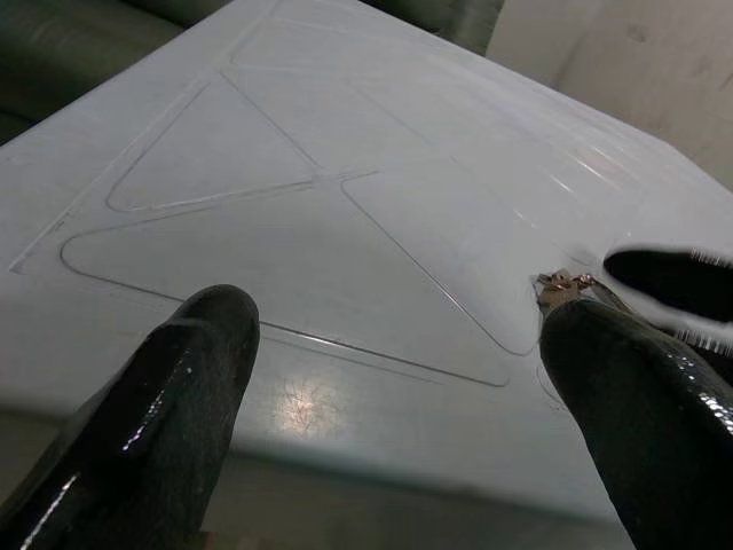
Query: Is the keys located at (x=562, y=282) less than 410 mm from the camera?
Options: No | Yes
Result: Yes
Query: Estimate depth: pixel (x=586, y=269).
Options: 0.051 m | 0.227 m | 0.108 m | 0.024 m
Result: 0.227 m
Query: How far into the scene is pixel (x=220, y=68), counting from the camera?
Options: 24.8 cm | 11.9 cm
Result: 24.8 cm
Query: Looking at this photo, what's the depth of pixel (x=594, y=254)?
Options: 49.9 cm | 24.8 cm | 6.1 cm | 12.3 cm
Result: 24.8 cm
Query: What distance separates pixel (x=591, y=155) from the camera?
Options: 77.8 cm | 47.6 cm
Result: 47.6 cm
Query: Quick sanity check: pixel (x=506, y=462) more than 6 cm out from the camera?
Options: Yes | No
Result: Yes
